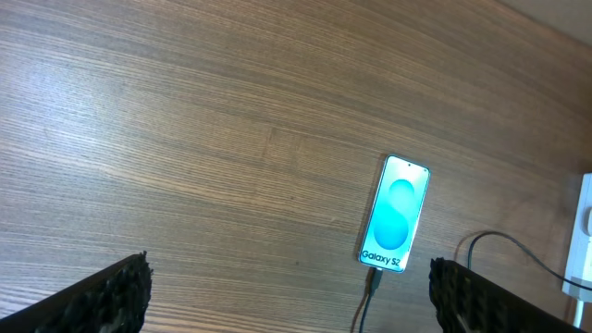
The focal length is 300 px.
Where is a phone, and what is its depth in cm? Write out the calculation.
Location: (393, 218)
Endpoints: (380, 267), (410, 161)
Size in the image = √((410 − 380)² + (267 − 161)²) = 110 px
True size ≈ 14.5 cm
Distance = focal length × true size ÷ size in the image = 300 × 14.5 ÷ 110 = 39.5 cm
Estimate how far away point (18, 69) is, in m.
0.29
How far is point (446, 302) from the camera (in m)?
0.09
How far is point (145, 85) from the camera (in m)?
0.32
